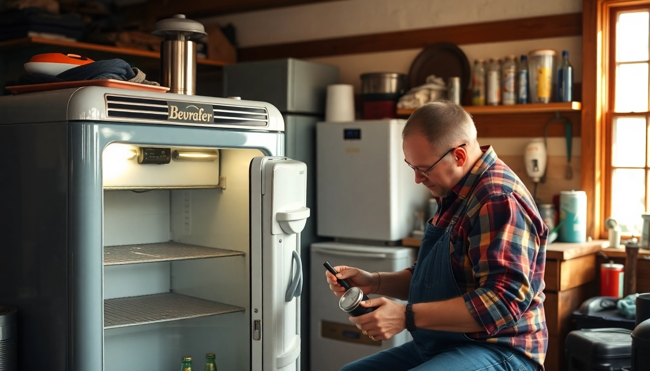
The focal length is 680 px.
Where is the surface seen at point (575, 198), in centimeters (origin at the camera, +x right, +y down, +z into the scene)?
(132, 7, 356)

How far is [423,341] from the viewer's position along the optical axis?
2.16 meters

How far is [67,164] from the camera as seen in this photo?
203cm

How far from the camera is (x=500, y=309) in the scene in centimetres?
184

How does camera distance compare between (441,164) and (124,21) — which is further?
(124,21)

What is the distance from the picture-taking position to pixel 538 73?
12.0ft

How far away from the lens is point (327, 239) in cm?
436

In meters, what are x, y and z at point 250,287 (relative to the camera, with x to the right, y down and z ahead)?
(-0.27, 0.37, 2.44)

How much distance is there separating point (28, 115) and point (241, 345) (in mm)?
1210

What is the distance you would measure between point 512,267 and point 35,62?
1.70m

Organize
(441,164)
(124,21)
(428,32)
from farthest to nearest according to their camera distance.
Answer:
(124,21) > (428,32) > (441,164)

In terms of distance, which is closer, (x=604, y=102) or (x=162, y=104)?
(x=162, y=104)

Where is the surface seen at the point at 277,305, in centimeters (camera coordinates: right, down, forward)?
(-17, 43, 242)

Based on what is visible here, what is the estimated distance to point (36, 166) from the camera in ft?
7.02

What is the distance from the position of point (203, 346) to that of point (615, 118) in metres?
2.51

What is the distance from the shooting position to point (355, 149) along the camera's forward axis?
402cm

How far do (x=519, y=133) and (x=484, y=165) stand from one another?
2.00m

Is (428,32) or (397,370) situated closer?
(397,370)

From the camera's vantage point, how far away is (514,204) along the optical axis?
1.92m

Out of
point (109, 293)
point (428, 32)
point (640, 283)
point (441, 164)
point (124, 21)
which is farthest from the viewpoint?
point (124, 21)

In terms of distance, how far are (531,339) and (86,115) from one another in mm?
1486

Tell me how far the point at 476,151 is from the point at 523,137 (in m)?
1.97

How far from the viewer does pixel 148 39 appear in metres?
4.50
